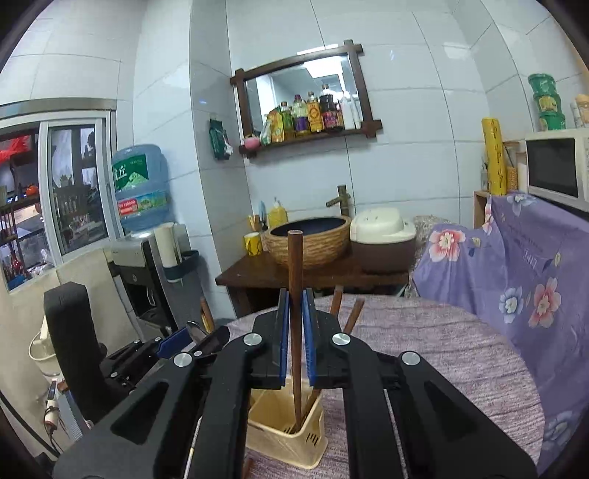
The depth of the spot at pixel (x=194, y=188) is 931 millimetres.
A string stretched from the spot at pixel (x=319, y=278) to the spot at pixel (x=194, y=188) would measure 664 millimetres.
The extra depth of the spot at pixel (x=291, y=107) over the spot at pixel (x=378, y=283) is 311 millimetres.
Of the spot at pixel (x=319, y=278) and the spot at pixel (x=416, y=121), the camera is closer to the spot at pixel (x=319, y=278).
As the crow flies, the spot at pixel (x=113, y=267) to the spot at pixel (x=291, y=107) is 1224 millimetres.
